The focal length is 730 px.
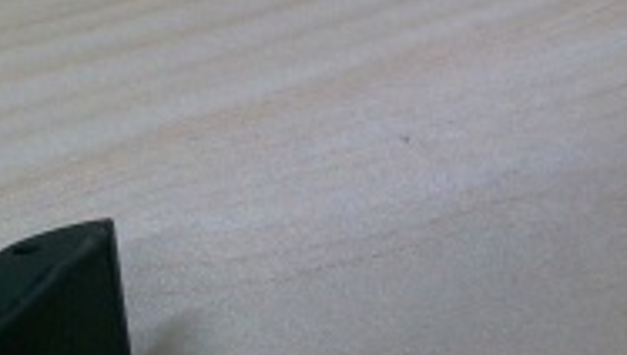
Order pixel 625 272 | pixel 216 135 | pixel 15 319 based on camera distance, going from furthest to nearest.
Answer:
pixel 216 135, pixel 625 272, pixel 15 319

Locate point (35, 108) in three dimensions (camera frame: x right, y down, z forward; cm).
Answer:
(-4.5, -1.1, 12.6)

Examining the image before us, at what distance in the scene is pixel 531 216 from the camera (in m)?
0.105

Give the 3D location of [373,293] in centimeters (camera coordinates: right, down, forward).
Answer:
(0.9, 1.7, 10.3)

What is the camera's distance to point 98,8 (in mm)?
136

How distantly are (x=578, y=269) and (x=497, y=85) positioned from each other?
34 millimetres

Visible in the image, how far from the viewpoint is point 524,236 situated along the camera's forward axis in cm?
10.4

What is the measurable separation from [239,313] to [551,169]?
0.051 meters

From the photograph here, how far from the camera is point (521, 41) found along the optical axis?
12.1 centimetres

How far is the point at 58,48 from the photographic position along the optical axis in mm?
132

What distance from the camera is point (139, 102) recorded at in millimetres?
125

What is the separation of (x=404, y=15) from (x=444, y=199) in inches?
1.43

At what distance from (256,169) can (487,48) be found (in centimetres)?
4.3

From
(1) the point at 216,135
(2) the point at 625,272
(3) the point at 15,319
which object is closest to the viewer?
(3) the point at 15,319

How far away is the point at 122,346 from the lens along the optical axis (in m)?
0.088

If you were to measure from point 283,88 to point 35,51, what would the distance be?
4.4 cm

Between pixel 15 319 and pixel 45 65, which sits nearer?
pixel 15 319

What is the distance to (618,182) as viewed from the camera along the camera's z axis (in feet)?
0.347

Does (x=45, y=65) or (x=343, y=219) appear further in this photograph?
(x=45, y=65)

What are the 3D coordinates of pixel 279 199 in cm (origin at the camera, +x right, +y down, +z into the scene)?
(-0.5, 0.3, 11.2)

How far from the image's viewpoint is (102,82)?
12.8 cm

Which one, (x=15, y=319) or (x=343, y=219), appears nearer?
(x=15, y=319)
